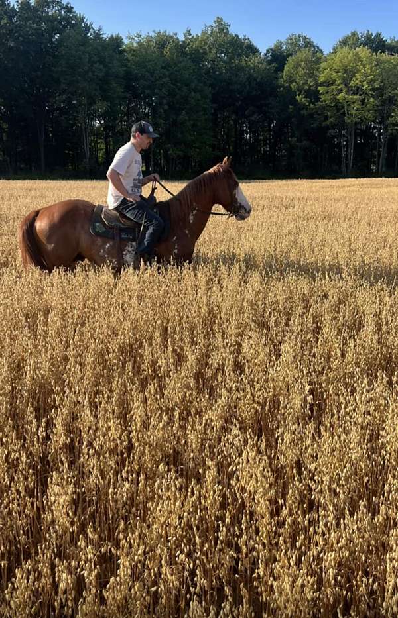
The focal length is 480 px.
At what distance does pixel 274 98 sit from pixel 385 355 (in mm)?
63037

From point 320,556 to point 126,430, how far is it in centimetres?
138

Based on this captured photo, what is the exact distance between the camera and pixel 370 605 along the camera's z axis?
1895 mm

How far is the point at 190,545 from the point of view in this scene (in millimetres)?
2148

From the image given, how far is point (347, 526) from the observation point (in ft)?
6.91

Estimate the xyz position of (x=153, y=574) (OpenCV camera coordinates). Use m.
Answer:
(-0.19, 1.09, 1.95)

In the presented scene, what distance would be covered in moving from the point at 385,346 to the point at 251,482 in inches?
92.8

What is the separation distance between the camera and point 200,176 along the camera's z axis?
6805mm

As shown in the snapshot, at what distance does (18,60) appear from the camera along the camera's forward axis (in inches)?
1774

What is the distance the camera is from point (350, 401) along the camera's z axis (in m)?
3.15

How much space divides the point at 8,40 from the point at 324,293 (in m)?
50.9

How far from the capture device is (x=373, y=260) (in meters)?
7.86

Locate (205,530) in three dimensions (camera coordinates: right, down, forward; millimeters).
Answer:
(32, 1020, 2180)

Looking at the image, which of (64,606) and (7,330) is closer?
(64,606)

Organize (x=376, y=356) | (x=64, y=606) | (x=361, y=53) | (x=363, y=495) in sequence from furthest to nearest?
(x=361, y=53) > (x=376, y=356) > (x=363, y=495) > (x=64, y=606)

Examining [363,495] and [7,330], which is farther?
[7,330]

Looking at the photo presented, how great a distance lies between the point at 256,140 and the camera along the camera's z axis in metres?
63.2

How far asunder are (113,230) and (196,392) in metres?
3.71

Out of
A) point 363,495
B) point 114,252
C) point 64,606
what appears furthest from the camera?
point 114,252

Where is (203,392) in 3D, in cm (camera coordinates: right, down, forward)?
(3, 60, 341)

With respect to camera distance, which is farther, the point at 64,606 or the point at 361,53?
the point at 361,53

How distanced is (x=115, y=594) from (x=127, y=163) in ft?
17.3

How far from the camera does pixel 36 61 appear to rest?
46406 mm
